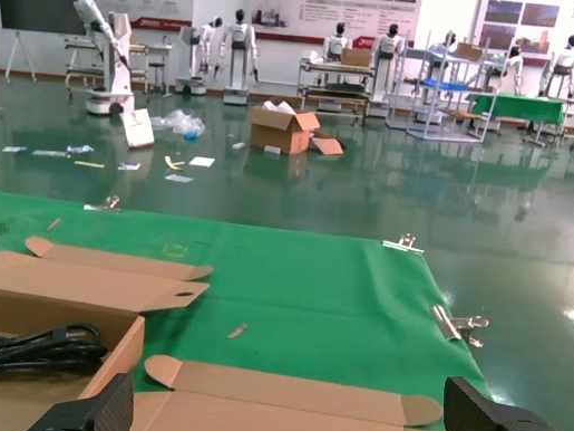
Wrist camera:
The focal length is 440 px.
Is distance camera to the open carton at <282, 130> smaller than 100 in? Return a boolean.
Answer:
false
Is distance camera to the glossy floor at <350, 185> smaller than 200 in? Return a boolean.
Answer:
true
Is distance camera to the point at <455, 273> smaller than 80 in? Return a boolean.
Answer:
false
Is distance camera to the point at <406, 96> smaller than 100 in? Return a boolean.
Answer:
false
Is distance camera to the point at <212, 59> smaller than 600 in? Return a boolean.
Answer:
true
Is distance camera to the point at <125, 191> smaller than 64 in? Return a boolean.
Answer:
false
